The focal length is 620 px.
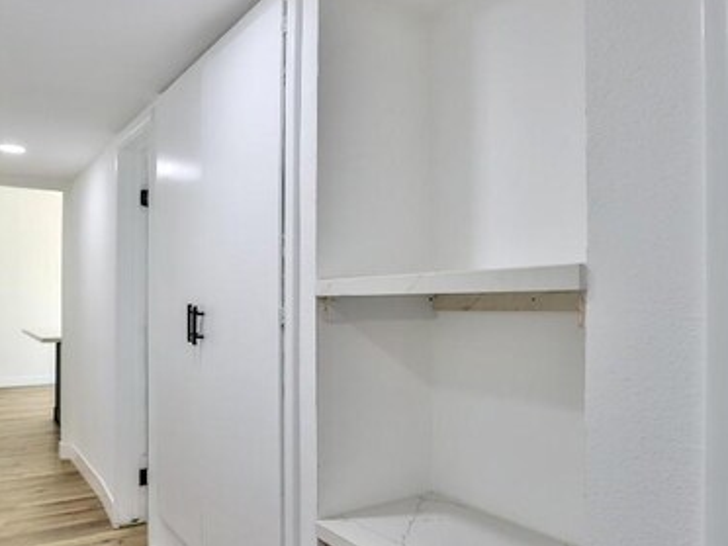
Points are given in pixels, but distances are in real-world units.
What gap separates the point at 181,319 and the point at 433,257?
1238 mm

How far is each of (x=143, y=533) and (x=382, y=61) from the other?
2939 millimetres

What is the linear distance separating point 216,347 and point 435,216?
935 mm

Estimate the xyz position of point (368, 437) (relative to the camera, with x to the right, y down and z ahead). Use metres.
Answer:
(0.02, 0.45, 1.69)

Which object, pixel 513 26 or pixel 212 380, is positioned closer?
pixel 513 26

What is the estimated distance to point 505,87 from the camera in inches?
62.3

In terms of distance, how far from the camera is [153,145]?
3.12 m

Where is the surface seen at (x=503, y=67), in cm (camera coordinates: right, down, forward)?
(36, -53, 159)

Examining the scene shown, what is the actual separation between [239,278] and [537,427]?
106 centimetres

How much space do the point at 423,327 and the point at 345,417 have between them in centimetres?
35

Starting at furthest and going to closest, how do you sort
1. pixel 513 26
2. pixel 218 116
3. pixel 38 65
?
pixel 38 65
pixel 218 116
pixel 513 26

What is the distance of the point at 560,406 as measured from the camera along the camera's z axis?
4.54 ft

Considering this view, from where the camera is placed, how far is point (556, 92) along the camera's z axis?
1.43 meters

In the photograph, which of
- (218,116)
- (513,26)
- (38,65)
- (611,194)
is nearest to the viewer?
(611,194)

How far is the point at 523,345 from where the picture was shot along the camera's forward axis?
1493 mm

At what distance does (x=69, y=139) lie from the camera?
153 inches

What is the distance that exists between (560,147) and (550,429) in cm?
66

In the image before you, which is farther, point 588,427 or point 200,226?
point 200,226

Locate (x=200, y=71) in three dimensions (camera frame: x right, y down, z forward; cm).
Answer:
(-59, -74, 241)

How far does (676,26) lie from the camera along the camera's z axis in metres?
0.71

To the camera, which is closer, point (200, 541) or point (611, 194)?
point (611, 194)

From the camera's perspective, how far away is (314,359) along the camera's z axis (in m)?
1.63

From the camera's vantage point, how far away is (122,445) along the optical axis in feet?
11.8
